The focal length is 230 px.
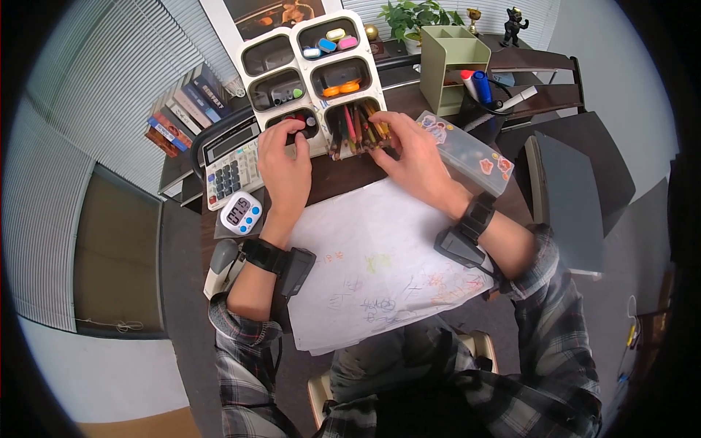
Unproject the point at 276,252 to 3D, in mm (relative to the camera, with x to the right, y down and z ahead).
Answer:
(-90, 55, 290)

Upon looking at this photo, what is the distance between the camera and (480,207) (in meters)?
0.237

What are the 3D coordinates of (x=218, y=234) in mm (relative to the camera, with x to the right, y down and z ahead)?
(-230, 41, 363)

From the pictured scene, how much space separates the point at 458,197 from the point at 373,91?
0.185m

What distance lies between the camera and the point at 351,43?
0.230 m

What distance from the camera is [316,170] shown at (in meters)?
0.354

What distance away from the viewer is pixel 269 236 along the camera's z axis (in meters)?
0.288

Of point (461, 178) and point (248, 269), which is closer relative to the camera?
point (248, 269)

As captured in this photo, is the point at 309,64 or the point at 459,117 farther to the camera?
the point at 459,117

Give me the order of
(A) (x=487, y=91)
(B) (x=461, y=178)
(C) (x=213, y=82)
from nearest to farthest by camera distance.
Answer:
(A) (x=487, y=91) < (B) (x=461, y=178) < (C) (x=213, y=82)

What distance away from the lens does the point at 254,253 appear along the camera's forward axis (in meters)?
0.281

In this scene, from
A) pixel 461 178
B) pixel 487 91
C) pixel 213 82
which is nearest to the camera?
pixel 487 91

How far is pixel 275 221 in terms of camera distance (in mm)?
289

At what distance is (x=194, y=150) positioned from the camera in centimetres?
40.1

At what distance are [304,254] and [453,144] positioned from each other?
0.292 meters

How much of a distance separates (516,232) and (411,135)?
186 mm

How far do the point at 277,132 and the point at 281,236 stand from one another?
140mm

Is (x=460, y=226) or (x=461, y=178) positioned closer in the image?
(x=460, y=226)

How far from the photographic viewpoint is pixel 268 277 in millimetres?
285

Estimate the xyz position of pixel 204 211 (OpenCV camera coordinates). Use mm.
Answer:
(-278, -1, 388)

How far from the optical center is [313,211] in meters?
0.332

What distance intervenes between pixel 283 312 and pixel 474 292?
270 millimetres

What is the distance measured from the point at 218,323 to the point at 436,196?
0.318 meters
